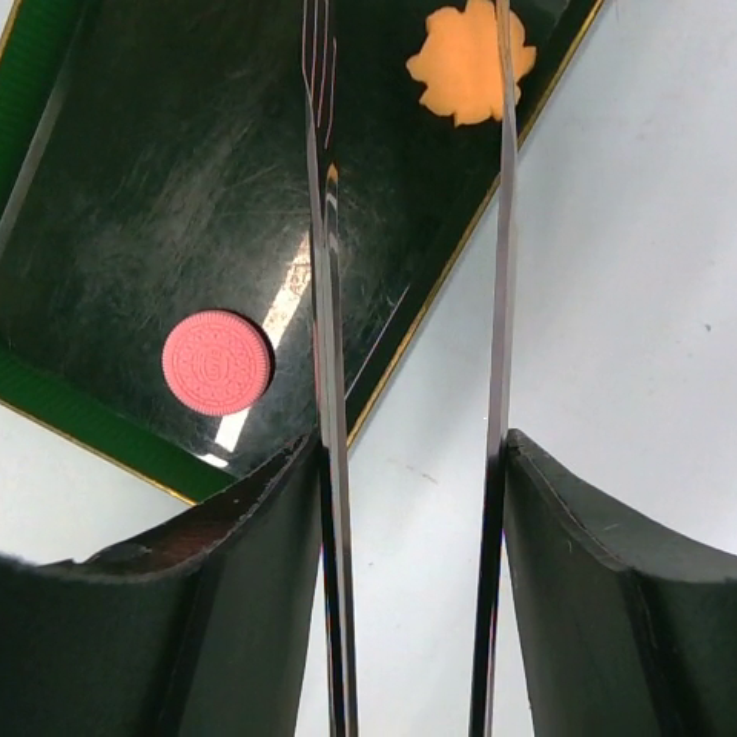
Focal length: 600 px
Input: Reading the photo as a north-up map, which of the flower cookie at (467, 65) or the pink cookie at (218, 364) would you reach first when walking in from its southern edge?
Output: the pink cookie
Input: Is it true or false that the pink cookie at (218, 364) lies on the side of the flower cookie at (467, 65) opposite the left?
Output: false
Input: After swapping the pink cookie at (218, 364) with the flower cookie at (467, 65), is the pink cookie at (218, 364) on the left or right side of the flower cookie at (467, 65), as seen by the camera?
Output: right
